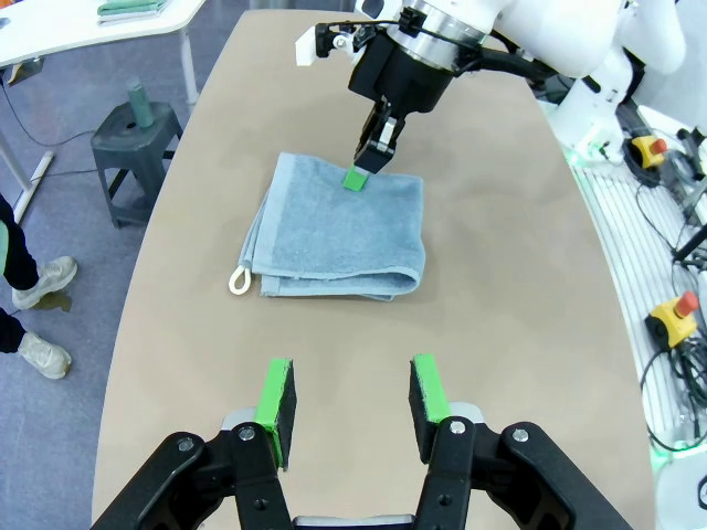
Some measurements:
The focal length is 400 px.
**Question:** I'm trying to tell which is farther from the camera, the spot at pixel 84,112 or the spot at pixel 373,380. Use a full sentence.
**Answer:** Of the pair the spot at pixel 84,112 and the spot at pixel 373,380, the one farther out is the spot at pixel 84,112.

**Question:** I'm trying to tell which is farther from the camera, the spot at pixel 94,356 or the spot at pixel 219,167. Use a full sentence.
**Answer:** Of the pair the spot at pixel 94,356 and the spot at pixel 219,167, the one farther out is the spot at pixel 94,356.

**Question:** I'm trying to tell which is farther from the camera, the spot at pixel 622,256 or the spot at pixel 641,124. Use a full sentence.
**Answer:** Of the pair the spot at pixel 622,256 and the spot at pixel 641,124, the one farther out is the spot at pixel 641,124.

